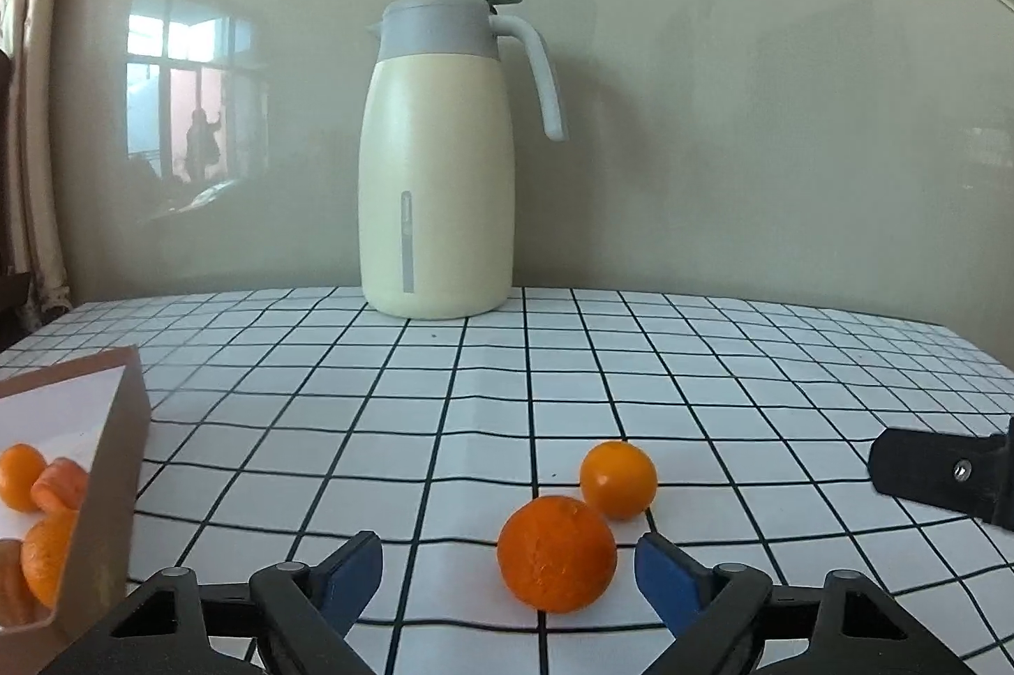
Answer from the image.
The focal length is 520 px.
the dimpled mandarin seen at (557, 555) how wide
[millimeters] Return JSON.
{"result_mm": 38}
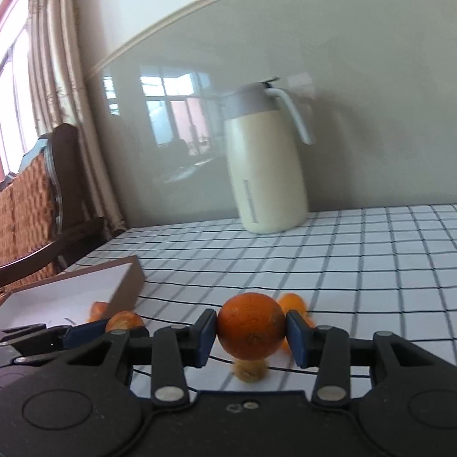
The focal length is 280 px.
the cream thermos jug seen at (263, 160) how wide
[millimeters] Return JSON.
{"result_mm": 127}
